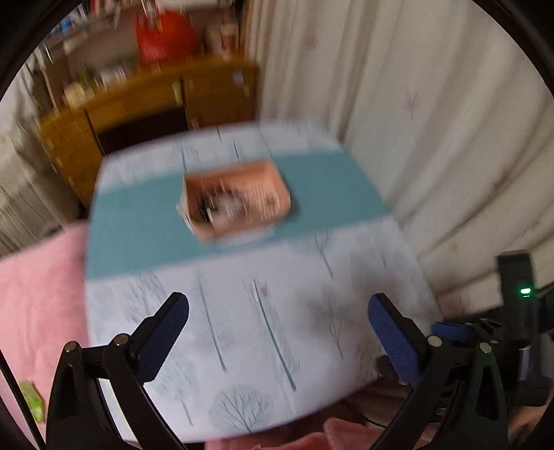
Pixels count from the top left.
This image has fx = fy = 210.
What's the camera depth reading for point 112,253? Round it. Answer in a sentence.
Looking through the camera, point 112,253 is about 32 cm away.

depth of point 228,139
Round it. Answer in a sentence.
The image puts point 228,139 at a depth of 51 cm.

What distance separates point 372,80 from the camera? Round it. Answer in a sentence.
The camera sees point 372,80 at a depth of 38 cm.

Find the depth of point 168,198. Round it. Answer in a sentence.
Point 168,198 appears at a camera distance of 39 cm.

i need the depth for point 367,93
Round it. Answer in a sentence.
In camera coordinates, point 367,93 has a depth of 41 cm.

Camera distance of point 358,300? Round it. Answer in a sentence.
The camera sees point 358,300 at a depth of 34 cm.

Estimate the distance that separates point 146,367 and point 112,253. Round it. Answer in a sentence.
The estimated distance from point 112,253 to point 146,367 is 37 cm.

